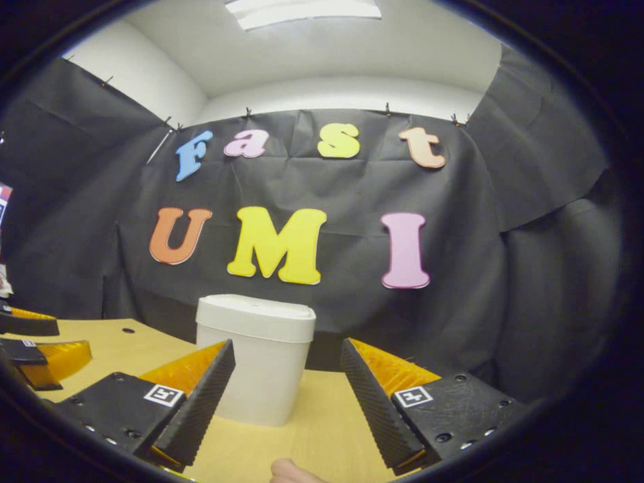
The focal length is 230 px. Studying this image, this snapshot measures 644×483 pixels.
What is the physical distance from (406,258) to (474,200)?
42.4cm

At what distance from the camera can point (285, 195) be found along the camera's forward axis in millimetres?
851

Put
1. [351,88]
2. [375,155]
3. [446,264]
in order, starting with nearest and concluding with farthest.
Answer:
[446,264] → [375,155] → [351,88]

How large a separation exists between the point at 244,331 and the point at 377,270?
1.687ft

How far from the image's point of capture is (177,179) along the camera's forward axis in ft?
3.04

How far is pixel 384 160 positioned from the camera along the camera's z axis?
0.86 metres

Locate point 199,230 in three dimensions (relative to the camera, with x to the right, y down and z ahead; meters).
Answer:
(-0.506, -0.054, 0.817)

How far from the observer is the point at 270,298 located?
2.396ft

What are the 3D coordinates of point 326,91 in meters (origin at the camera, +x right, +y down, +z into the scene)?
(0.104, -1.573, 1.580)

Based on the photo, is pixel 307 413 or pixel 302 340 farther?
pixel 307 413

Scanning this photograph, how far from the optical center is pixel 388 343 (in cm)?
64.7

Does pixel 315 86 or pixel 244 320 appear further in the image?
pixel 315 86

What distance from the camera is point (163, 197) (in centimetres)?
89.2

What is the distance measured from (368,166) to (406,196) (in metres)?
0.22

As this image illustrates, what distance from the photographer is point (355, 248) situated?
75.4cm

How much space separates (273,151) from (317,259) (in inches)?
24.76

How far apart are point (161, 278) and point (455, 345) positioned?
1.21 m

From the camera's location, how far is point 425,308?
2.144 ft

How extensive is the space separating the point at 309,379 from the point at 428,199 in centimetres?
81.9

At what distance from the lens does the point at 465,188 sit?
737mm

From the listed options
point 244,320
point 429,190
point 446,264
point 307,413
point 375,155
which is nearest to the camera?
point 244,320

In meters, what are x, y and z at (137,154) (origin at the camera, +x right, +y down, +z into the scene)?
(-1.030, -0.594, 0.831)

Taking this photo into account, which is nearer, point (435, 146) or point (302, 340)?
point (302, 340)
